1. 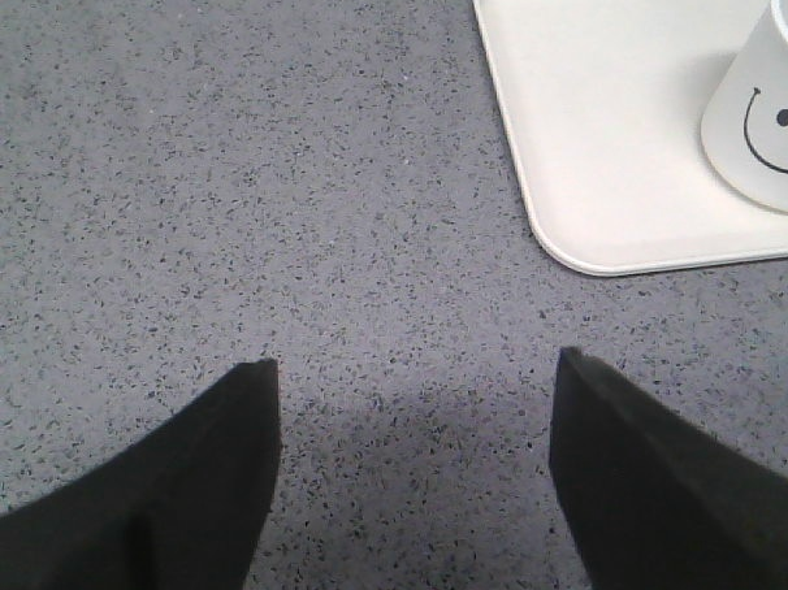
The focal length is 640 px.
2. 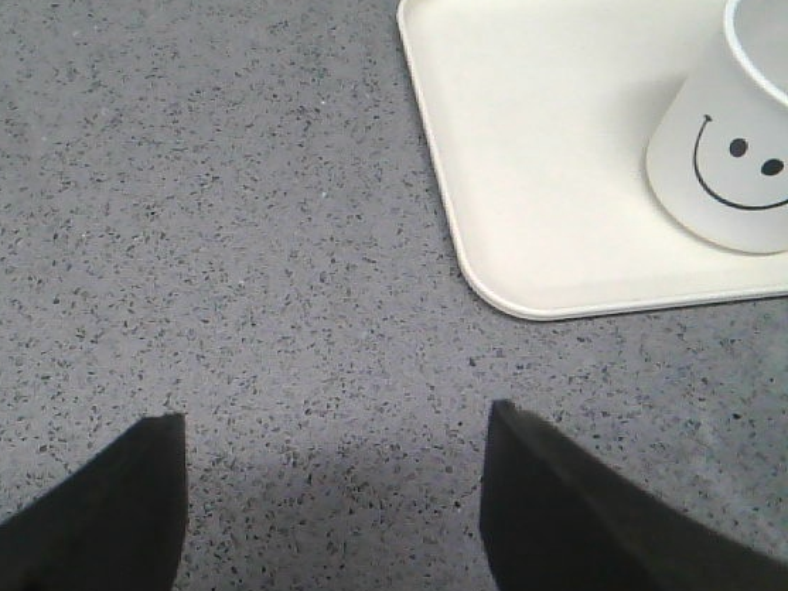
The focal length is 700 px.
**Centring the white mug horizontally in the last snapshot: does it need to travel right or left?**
left

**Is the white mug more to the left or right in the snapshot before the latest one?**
right

